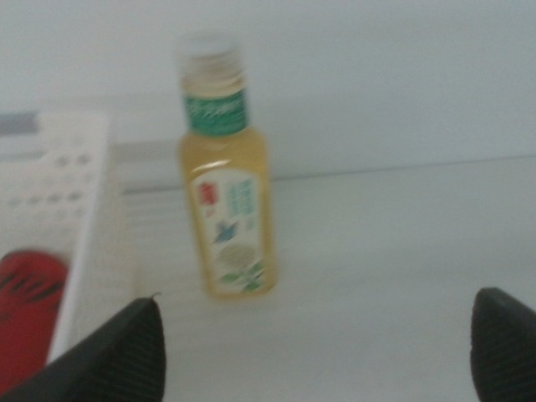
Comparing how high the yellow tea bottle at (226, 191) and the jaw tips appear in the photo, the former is higher.
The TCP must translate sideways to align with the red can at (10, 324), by 18.0 cm to the left.
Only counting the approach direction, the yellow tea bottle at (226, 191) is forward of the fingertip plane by 20.9 cm.
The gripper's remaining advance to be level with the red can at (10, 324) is 16.1 cm.
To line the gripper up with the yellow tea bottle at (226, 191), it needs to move 5.2 cm to the left.
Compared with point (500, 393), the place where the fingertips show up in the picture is higher.
